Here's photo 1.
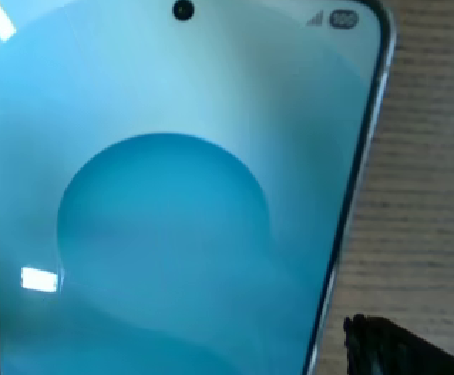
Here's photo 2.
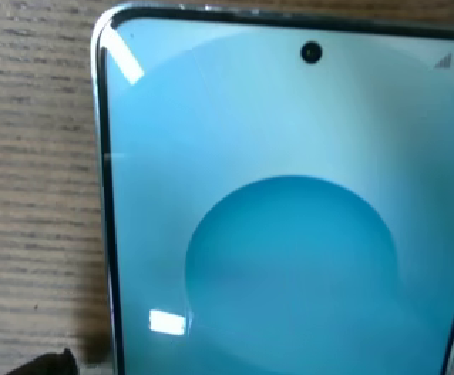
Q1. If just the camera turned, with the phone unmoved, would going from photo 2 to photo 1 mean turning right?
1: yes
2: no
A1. 1: yes

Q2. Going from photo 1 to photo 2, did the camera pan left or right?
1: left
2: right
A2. 1: left

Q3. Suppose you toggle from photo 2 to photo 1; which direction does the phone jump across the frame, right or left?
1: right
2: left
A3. 2: left

